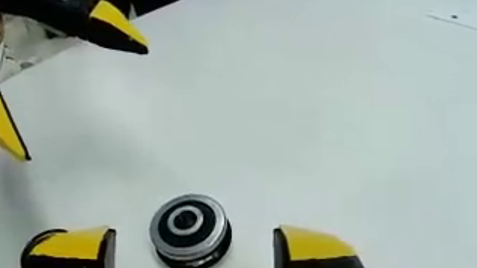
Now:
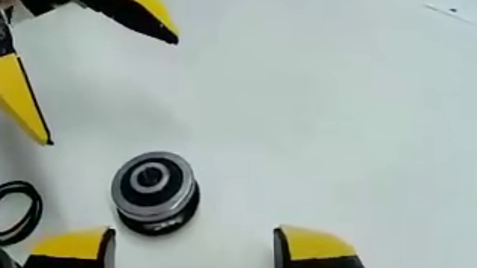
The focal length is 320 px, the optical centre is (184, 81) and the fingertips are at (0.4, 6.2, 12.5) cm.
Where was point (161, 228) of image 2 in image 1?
[199, 264]
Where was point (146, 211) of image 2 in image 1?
[184, 251]
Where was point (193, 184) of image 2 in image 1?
[225, 223]
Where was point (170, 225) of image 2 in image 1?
[207, 261]
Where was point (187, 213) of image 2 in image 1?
[221, 249]
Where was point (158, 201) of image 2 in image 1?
[195, 241]
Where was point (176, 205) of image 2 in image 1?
[212, 244]
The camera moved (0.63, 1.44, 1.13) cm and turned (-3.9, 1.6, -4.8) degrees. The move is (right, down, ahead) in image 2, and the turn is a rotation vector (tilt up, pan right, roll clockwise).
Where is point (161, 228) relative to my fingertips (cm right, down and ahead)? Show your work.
Same point in image 1: (199, 264)
Lens distortion: too large to triangulate
Estimated depth ≈ 13.7 cm
Right of the camera ≈ -1.1 cm
Down from the camera ≈ 6.8 cm
From the fingertips = (right, down, depth) − fingertips = (-1.1, 6.8, 13.7) − (0.4, 6.2, 12.5) = (-1.5, 0.6, 1.2) cm
Would closing now pinch that exact spot? maybe
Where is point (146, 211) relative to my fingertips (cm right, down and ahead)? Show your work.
Same point in image 1: (184, 251)
Lens distortion: large, but it mostly cancels out here
Corrected for the turn = (184, 251) rotated by (3.9, -1.6, 4.8) degrees = (162, 223)
Disparity in x = 162 − 146 = 16 px
Pixels from centre = 162 − 184 = -22 px
Depth = (focal length × move right − pixels from centre × move ahead) / disparity = (320 × 0.63 − (-22) × 1.13) / 16 = (201.6 − (-24.86)) / 16 = 226.46 / 16 = 14.2 cm
Right of the camera ≈ -1.8 cm
Down from the camera ≈ 6.1 cm
From the fingertips = (right, down, depth) − fingertips = (-1.8, 6.1, 14.2) − (0.4, 6.2, 12.5) = (-2.2, -0.1, 1.7) cm
Would closing now pinch that exact spot? no
